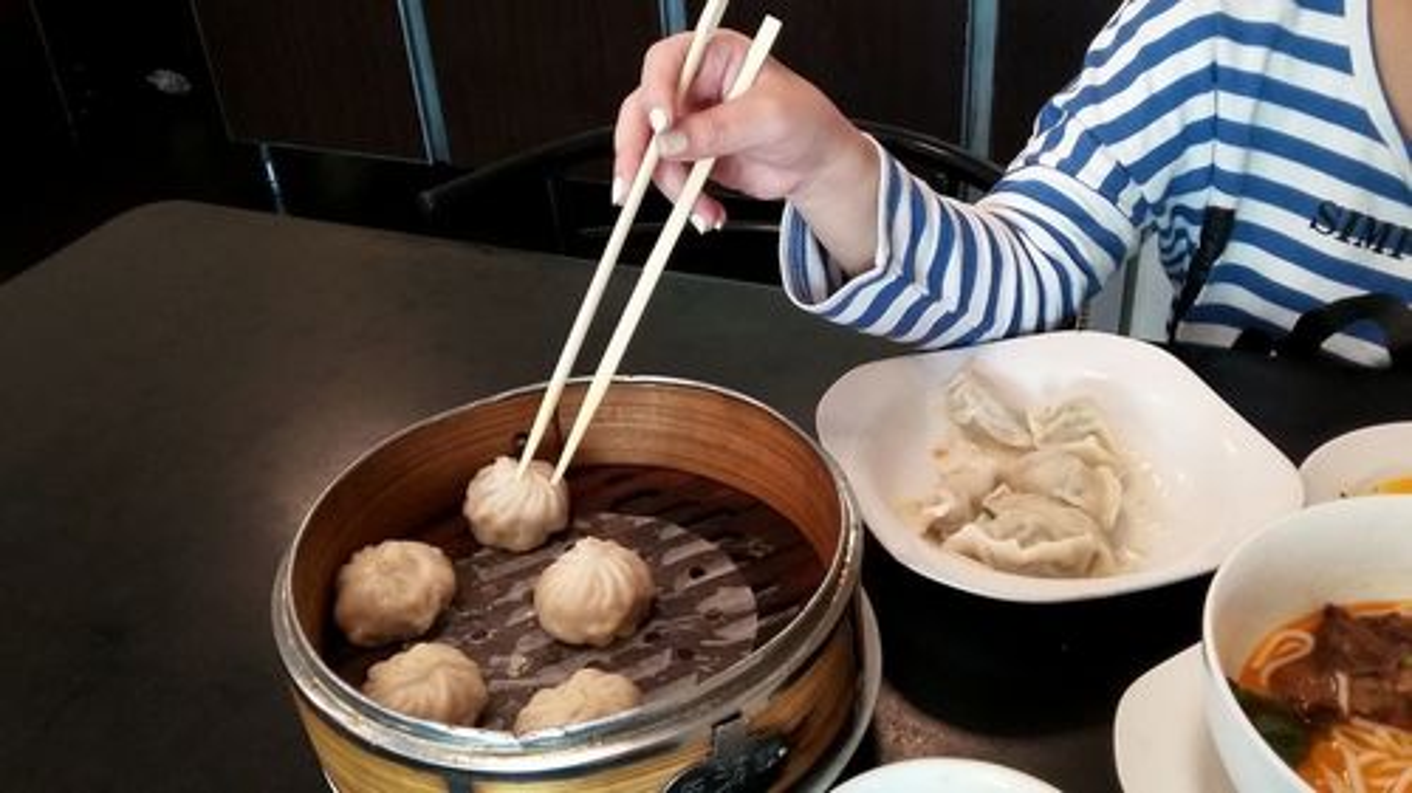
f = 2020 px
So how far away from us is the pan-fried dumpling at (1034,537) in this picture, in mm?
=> 815
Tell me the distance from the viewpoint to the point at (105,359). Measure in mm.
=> 1020
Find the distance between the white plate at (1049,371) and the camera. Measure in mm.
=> 910
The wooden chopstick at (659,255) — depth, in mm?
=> 781
